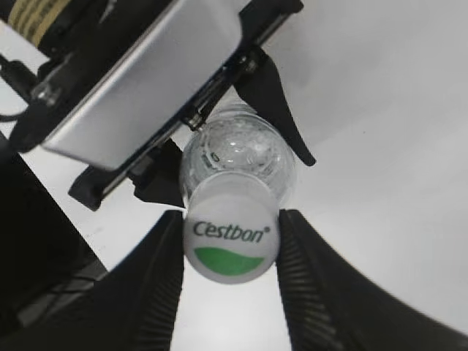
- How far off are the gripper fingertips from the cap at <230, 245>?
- ~1.1 centimeters
